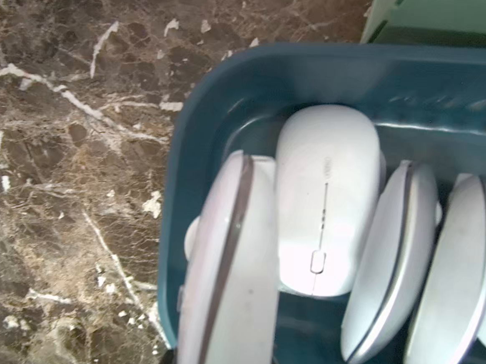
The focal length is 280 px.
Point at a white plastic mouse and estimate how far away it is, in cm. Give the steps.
Location: (398, 251)
Endpoints: (365, 361), (424, 164)
Apparent size = √((424 − 365)² + (361 − 164)²) = 206 px
Actual size ≈ 10.1 cm
Distance = focal length × actual size / apparent size = 280 × 10.1 / 206 = 13.7 cm
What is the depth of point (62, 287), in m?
0.24
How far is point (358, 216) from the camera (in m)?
0.16
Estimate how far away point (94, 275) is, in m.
0.23
